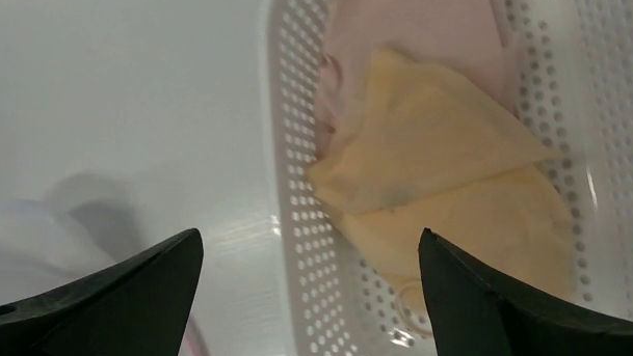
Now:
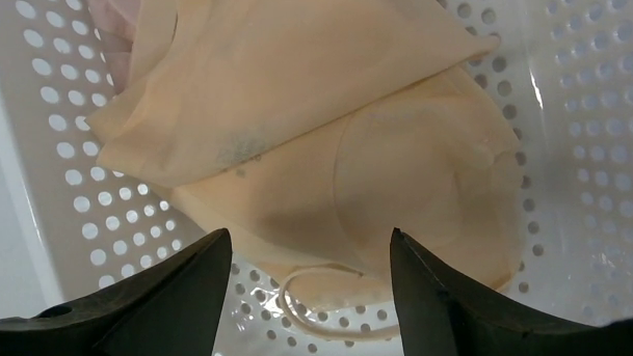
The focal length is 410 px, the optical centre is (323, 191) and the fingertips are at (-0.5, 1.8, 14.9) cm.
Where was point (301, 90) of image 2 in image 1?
[435, 167]
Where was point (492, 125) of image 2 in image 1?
[552, 203]
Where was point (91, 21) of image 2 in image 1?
[311, 114]
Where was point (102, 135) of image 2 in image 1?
[310, 179]
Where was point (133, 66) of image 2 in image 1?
[334, 143]
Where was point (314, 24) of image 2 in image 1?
[446, 131]
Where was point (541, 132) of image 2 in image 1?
[593, 212]
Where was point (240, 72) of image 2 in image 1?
[400, 153]
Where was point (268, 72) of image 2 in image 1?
[417, 155]
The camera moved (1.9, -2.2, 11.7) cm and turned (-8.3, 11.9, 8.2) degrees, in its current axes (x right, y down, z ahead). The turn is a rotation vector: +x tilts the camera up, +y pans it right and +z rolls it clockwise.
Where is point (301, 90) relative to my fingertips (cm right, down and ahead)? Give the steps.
Same point in image 1: (435, 167)
Lens distortion: small
Corrected for the turn = (435, 167) rotated by (8.3, -11.9, -8.2) degrees = (340, 99)
Parallax in x = 340 − 301 = 39 px
Pixels from centre = 340 − 323 = 17 px
Depth = (focal length × move right − pixels from centre × move ahead) / parallax = (410 × 1.9 − 17 × 11.7) / 39 = (779 − 198.9) / 39 = 580.1 / 39 = 14.9 cm
Right of the camera = (x − centre x) × depth / focal length = (301 − 323) × 14.9 / 410 = -0.8 cm
Down from the camera = (y − centre y) × depth / focal length = (90 − 191) × 14.9 / 410 = -3.7 cm
From the fingertips = (right, down, depth) − fingertips = (-0.8, -3.7, 14.9) − (-0.5, 1.8, 14.9) = (-0.3, -5.5, 0.0) cm
Between the fingers? no
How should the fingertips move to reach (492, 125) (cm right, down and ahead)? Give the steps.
Same point in image 1: (552, 203)
Lens distortion: small
Corrected for the turn = (552, 203) rotated by (8.3, -11.9, -8.2) degrees = (448, 120)
Parallax in x = 448 − 492 = -44 px
Pixels from centre = 448 − 323 = 125 px
Depth = (focal length × move right − pixels from centre × move ahead) / parallax = (410 × 1.9 − 125 × 11.7) / (-44) = (779 − 1462.5) / (-44) = -683.5 / (-44) = 15.5 cm
Right of the camera = (x − centre x) × depth / focal length = (492 − 323) × 15.5 / 410 = 6.4 cm
Down from the camera = (y − centre y) × depth / focal length = (125 − 191) × 15.5 / 410 = -2.5 cm
From the fingertips = (right, down, depth) − fingertips = (6.4, -2.5, 15.5) − (-0.5, 1.8, 14.9) = (6.9, -4.3, 0.6) cm
Between the fingers? no
